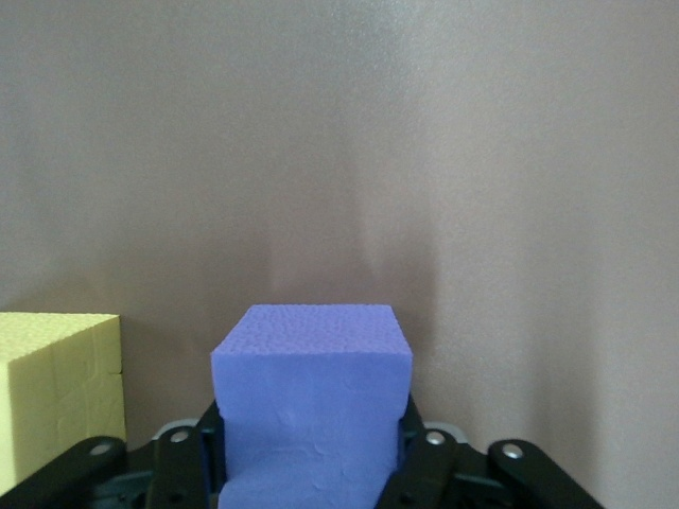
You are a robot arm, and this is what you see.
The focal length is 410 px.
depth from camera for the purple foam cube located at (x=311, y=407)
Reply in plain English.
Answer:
Looks like 12.3 cm.
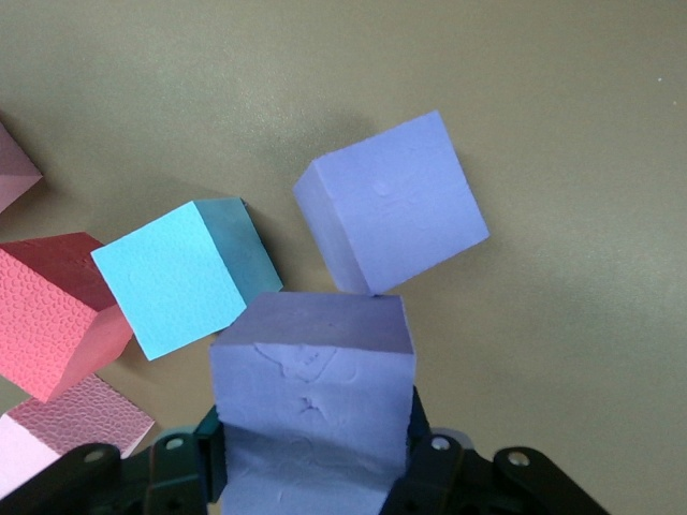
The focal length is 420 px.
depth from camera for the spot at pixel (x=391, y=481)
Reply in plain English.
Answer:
Looks like 12.8 cm.
